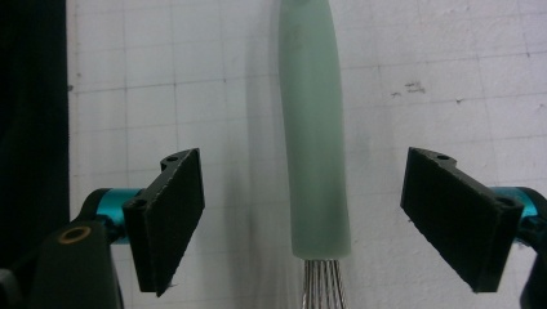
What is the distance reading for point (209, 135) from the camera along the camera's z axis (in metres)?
0.127

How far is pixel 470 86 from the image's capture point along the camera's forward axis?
12.9cm

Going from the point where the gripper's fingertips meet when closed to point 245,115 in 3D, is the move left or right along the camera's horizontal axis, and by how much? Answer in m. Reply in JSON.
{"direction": "left", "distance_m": 0.021}

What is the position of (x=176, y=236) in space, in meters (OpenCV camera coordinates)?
(-0.026, 0.022, 0.076)

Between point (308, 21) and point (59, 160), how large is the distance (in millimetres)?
125

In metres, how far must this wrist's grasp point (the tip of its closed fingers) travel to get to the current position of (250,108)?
0.037

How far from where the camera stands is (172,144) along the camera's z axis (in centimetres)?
12.7

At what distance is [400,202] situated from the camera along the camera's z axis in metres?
0.124

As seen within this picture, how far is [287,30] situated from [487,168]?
107 millimetres

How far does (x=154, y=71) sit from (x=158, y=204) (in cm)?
8.6

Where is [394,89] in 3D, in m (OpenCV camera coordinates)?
(0.056, -0.030, 0.129)

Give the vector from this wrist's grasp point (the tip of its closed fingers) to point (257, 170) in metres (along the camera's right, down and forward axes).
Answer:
(-0.016, 0.001, 0.014)

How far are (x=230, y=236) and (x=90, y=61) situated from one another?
0.344 ft

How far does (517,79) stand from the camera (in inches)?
5.07

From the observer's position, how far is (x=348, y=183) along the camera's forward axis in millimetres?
125

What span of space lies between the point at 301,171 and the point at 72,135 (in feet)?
0.351

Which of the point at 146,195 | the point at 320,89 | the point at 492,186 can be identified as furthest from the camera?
the point at 492,186

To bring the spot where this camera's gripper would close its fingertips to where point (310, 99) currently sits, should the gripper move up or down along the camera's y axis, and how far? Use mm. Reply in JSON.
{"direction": "up", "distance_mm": 27}

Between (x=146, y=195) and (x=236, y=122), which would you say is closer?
(x=146, y=195)

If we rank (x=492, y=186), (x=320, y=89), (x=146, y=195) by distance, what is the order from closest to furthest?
(x=146, y=195)
(x=320, y=89)
(x=492, y=186)

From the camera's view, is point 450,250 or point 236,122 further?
point 236,122

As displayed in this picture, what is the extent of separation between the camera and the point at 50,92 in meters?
0.130

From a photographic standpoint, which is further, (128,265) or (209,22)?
(209,22)

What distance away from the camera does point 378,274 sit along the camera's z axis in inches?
4.77

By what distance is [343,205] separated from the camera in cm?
9.9

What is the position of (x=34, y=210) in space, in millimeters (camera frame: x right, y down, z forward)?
(-107, 25, 124)

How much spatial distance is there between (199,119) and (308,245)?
0.073 m
